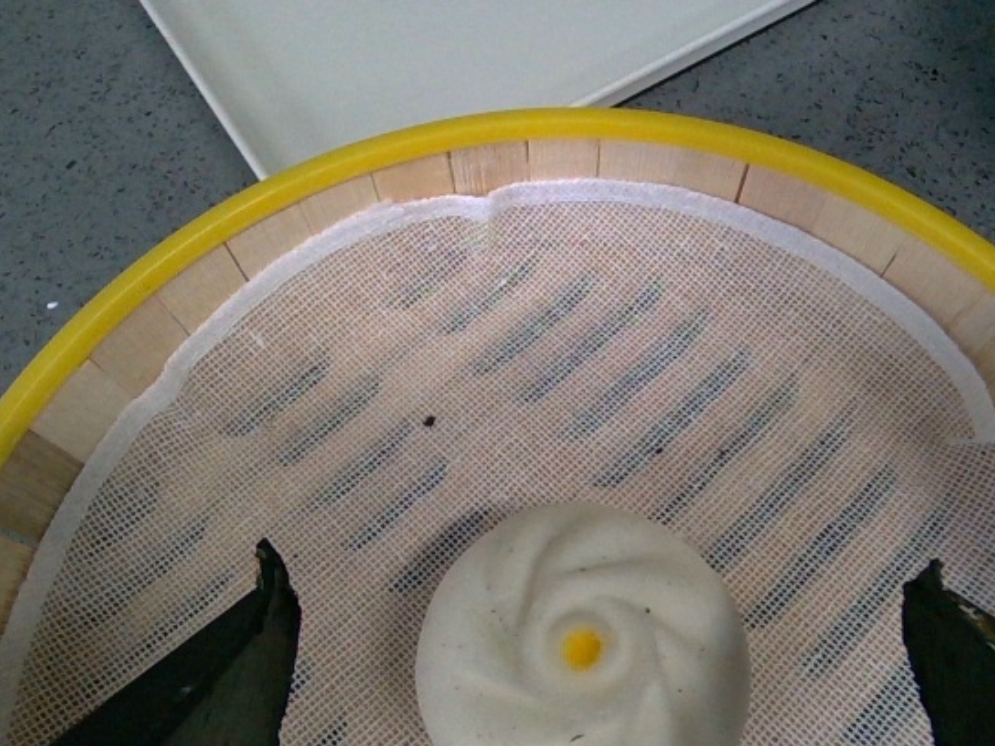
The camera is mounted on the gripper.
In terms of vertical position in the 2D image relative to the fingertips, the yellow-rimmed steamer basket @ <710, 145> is further up.
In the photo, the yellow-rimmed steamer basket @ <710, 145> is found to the right of the gripper.
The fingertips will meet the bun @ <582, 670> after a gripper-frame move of 0.0 centimetres left, 1.4 centimetres down and 0.1 centimetres forward.
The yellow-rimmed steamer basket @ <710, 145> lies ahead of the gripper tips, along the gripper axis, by 8.7 centimetres.
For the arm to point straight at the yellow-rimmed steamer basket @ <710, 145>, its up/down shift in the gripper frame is 4.8 centimetres up.
